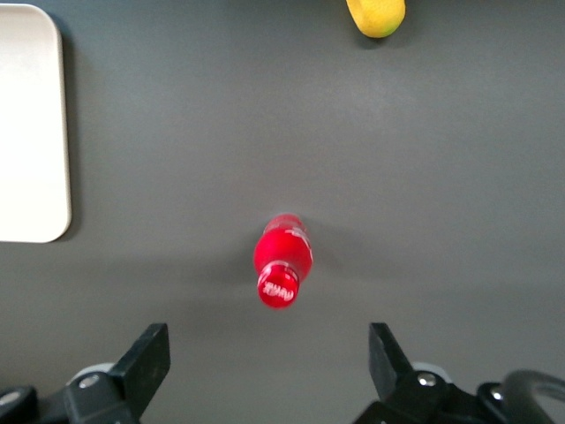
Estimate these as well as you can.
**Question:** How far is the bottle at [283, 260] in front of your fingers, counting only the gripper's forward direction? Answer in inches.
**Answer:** 3.5

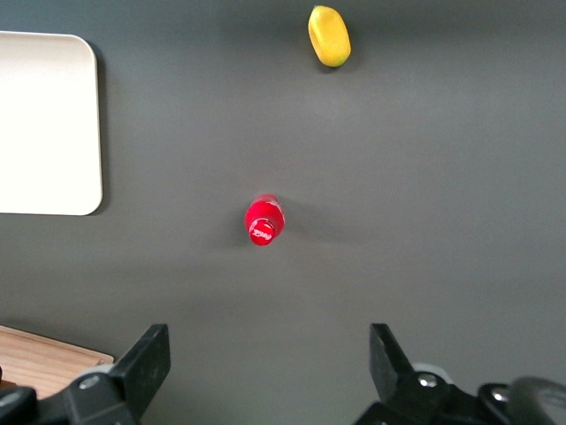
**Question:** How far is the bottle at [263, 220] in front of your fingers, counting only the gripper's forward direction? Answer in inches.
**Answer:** 9.9

